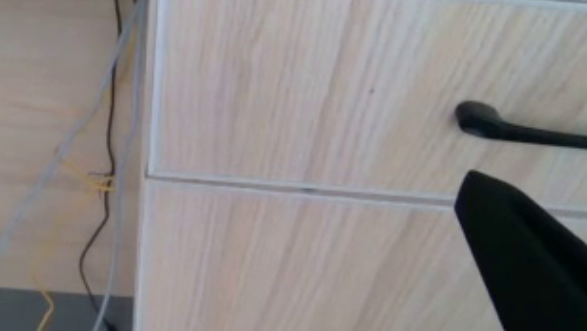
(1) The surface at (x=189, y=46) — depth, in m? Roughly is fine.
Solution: 0.31
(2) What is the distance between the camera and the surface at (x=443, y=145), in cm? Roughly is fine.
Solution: 37
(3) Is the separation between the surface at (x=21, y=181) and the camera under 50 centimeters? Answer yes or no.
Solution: no
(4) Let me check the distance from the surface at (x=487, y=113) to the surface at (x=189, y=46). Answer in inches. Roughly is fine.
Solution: 6
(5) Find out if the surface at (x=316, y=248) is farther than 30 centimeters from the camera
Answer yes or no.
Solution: yes
